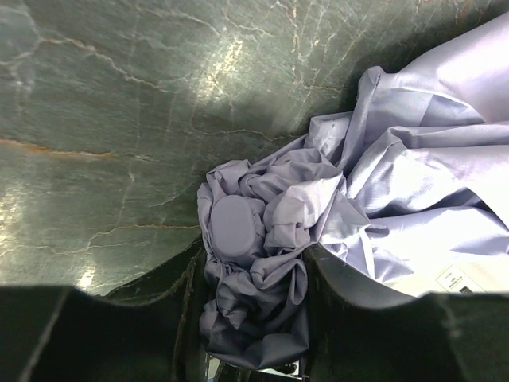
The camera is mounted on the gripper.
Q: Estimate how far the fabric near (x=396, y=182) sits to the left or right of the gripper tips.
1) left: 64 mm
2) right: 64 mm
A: 2)
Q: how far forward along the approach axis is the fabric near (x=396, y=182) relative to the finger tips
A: 13 mm
